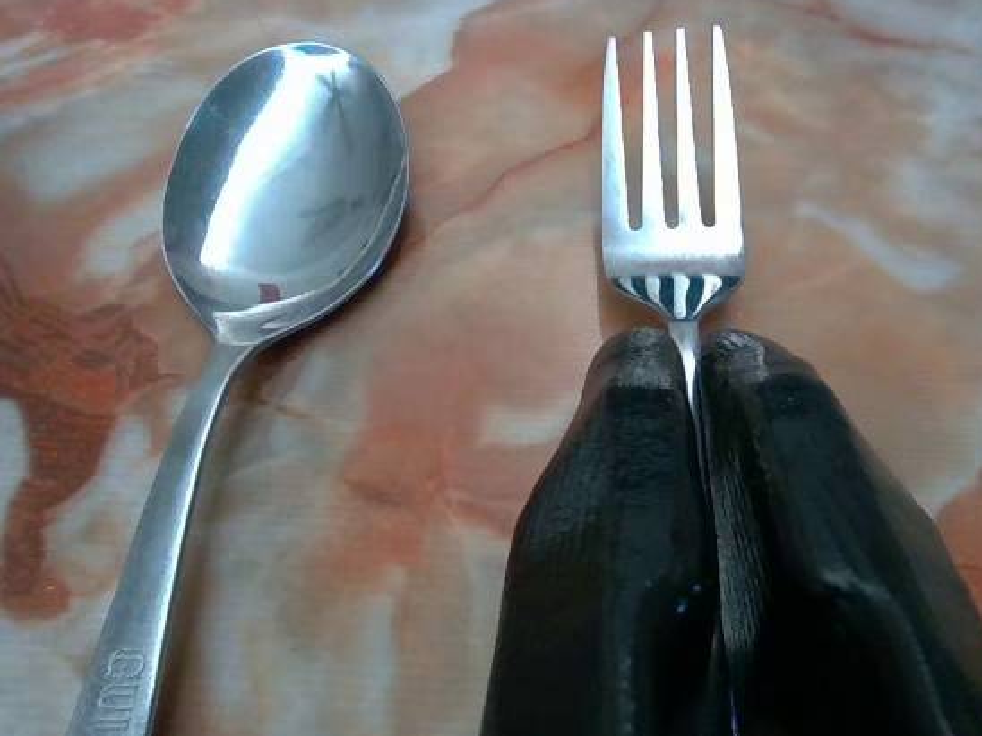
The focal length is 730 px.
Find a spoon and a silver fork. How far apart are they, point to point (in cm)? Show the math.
Spoon: at (284, 201), depth ≈ 13.9 cm
Silver fork: at (678, 269), depth ≈ 12.2 cm
Offset in the image plane ≈ 7.5 cm
Depth offset = 13.9 − 12.2 = 1.7 cm
Total distance = √(offset in the image plane² + depth offset²) = √(7.5² + 1.7²) = 7.7 cm
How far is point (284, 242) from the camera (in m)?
0.136
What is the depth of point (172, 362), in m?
0.116
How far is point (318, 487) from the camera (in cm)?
10.3
